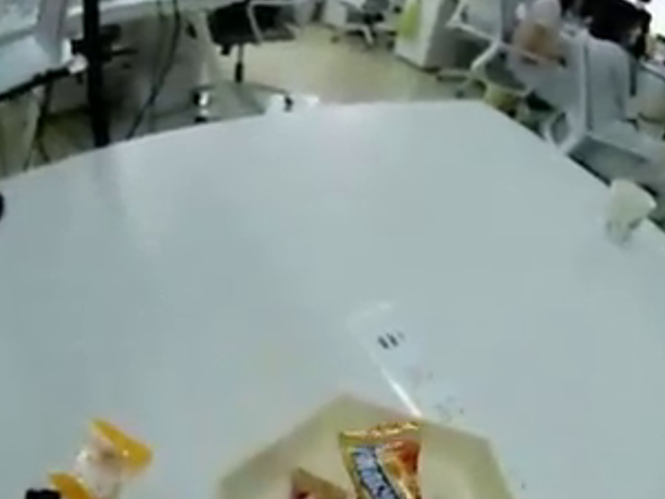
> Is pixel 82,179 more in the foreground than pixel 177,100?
Yes
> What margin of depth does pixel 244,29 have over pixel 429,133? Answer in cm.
127.2cm
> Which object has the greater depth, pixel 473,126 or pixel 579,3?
Pixel 579,3
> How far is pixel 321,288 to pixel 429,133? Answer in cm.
44.7cm
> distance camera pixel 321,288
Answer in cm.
45.9cm
